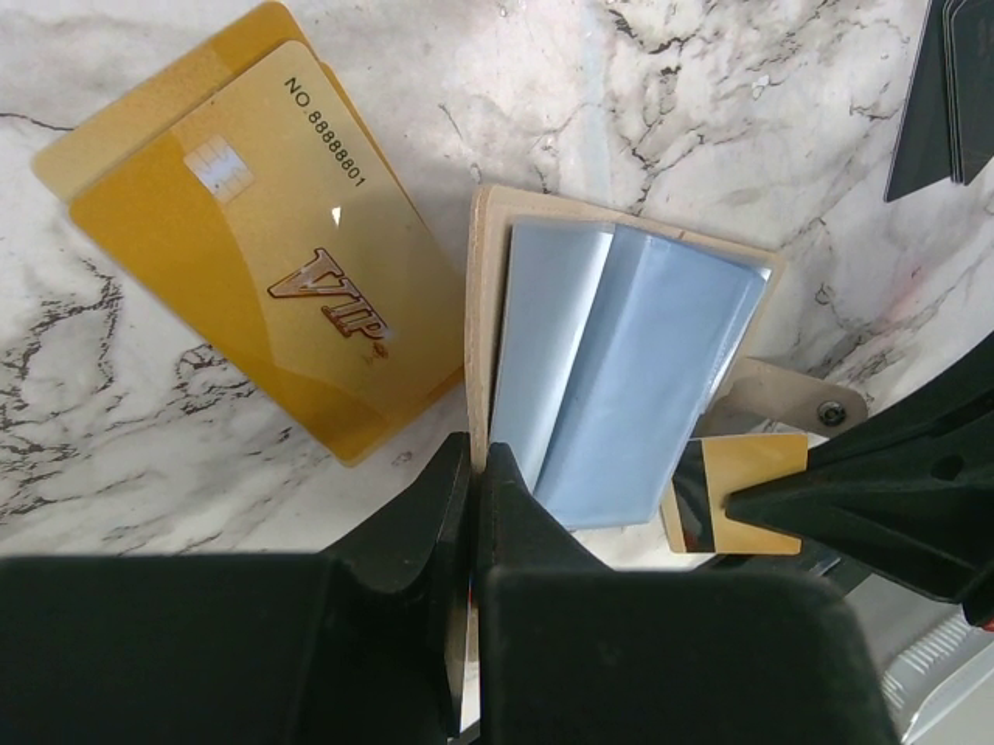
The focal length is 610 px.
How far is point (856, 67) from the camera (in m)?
0.200
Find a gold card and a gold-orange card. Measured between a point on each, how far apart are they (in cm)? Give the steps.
Gold card: pixel (260, 216), depth ~ 12.5 cm
Gold-orange card: pixel (81, 155), depth ~ 10.6 cm
Difference in the image plane ~ 2.5 cm
Depth difference = 12.5 - 10.6 = 1.9 cm
Straight-line distance = sqrt(difference in the image plane**2 + depth difference**2) = sqrt(2.5**2 + 1.9**2) = 3.1 cm
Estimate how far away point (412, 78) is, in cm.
13.1
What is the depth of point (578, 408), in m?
0.182
